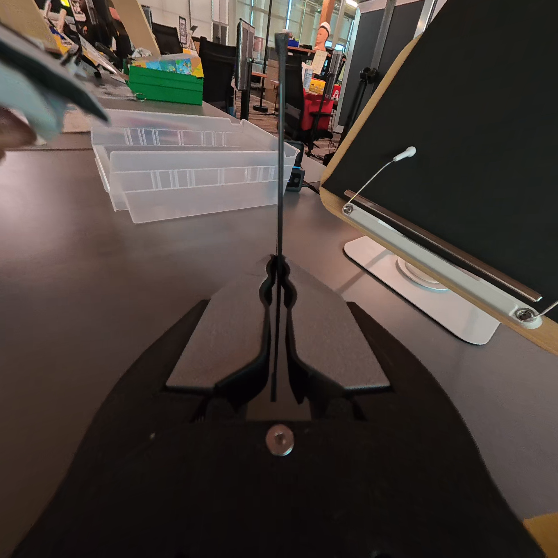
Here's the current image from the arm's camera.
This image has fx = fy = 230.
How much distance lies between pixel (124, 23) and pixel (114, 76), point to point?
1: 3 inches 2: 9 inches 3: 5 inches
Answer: 2
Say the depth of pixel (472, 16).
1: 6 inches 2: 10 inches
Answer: 2
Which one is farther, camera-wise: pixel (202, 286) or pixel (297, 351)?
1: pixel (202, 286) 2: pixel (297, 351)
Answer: 1
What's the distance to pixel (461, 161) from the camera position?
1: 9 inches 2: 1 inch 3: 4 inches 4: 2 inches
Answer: 1
